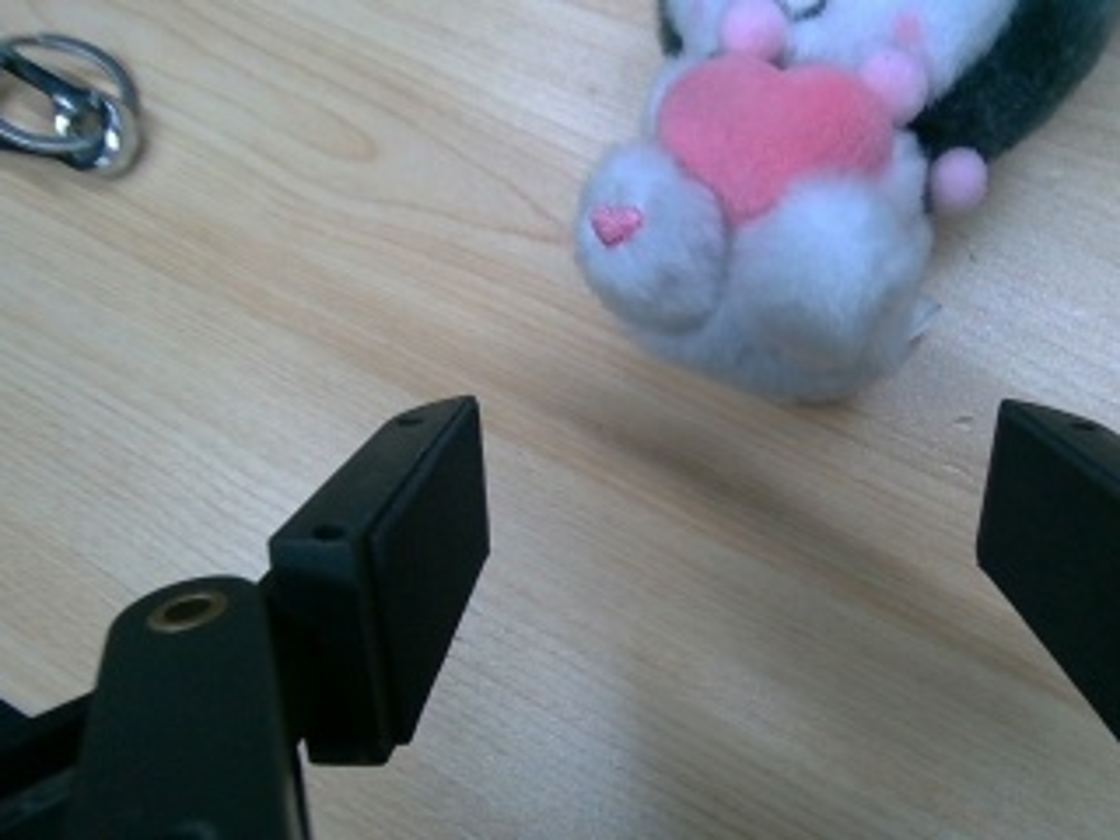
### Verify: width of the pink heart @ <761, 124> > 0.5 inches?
Yes.

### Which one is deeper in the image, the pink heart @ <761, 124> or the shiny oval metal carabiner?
The shiny oval metal carabiner.

